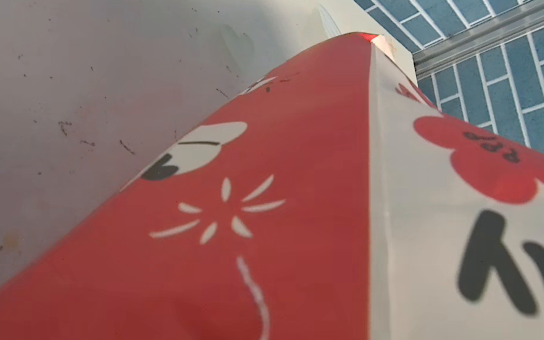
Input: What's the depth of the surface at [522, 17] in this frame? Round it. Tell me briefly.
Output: About 56 cm from the camera.
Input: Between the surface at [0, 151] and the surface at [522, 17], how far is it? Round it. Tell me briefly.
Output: 66 cm or so.
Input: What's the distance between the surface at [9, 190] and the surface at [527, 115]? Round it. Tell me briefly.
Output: Close to 63 cm.
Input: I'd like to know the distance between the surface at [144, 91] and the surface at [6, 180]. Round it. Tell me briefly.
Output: Straight line: 8 cm.
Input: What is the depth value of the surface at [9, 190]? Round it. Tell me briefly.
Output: About 19 cm from the camera.
